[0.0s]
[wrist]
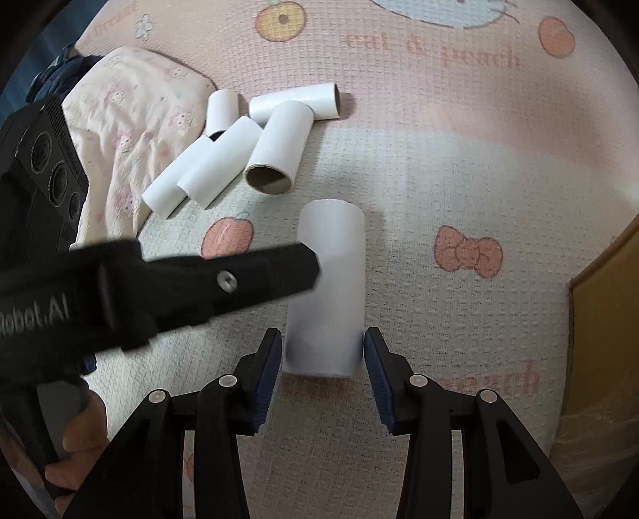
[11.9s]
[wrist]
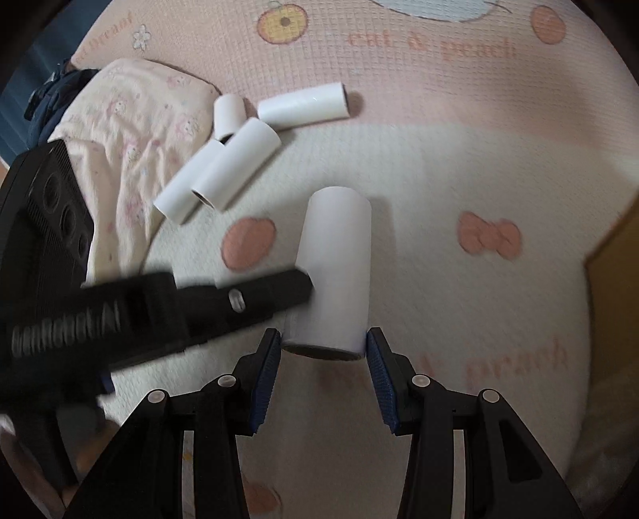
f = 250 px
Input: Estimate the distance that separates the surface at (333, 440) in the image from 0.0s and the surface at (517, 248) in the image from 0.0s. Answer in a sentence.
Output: A straight line from the surface at (333, 440) in the image from 0.0s to the surface at (517, 248) in the image from 0.0s would be 0.189 m long.
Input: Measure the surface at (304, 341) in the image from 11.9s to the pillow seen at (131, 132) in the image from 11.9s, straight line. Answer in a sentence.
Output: The distance from the surface at (304, 341) in the image from 11.9s to the pillow seen at (131, 132) in the image from 11.9s is 0.372 m.
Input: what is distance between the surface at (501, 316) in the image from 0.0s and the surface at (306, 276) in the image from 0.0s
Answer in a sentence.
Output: The surface at (306, 276) in the image from 0.0s lies at a distance from the surface at (501, 316) in the image from 0.0s of about 0.134 m.
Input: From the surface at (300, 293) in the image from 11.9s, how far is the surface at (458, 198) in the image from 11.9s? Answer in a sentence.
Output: A straight line from the surface at (300, 293) in the image from 11.9s to the surface at (458, 198) in the image from 11.9s would be 0.153 m long.
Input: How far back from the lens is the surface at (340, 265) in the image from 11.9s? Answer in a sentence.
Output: The distance from the camera to the surface at (340, 265) in the image from 11.9s is 0.123 m.
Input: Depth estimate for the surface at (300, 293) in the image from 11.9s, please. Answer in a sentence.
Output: As far as I can tell, the surface at (300, 293) in the image from 11.9s is 0.107 m from the camera.
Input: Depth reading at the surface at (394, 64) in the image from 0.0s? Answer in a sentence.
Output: From where the picture was taken, the surface at (394, 64) in the image from 0.0s is about 0.212 m away.
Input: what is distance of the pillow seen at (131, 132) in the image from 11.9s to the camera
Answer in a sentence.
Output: The estimated depth of the pillow seen at (131, 132) in the image from 11.9s from the camera is 0.231 m.
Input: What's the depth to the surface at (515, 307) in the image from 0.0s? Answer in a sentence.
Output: The range from the camera to the surface at (515, 307) in the image from 0.0s is 0.130 m.
